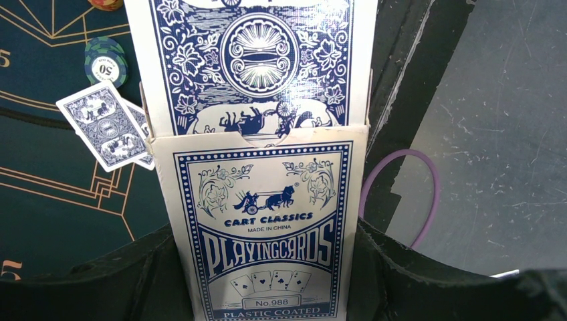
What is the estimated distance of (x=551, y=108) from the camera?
14.17 inches

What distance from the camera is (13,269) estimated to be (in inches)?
13.81

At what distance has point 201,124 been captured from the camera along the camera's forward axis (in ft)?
0.267

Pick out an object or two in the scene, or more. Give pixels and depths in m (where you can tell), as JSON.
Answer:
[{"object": "purple cable", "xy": [436, 180]}, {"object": "deck", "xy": [261, 61], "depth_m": 0.077}, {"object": "blue-and-white playing-card box", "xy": [261, 200], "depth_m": 0.092}]

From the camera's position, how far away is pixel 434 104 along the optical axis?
343 millimetres

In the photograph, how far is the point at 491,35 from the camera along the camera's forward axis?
1.079 feet

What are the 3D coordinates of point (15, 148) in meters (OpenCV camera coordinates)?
(-0.302, -0.016, 0.314)

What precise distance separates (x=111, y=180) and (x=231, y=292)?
0.352m

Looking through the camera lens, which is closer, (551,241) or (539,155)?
(539,155)

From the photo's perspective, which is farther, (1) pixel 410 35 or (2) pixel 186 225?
(1) pixel 410 35

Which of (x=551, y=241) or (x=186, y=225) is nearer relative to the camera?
(x=186, y=225)

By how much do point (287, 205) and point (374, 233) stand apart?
32mm

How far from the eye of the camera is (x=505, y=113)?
0.355 m

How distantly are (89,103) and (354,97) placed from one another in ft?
1.029

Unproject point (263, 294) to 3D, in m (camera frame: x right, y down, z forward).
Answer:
(-0.009, 0.049, 0.107)

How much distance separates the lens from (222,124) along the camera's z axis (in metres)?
0.082

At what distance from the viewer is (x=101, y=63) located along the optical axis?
0.939ft

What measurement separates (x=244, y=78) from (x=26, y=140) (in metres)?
0.363
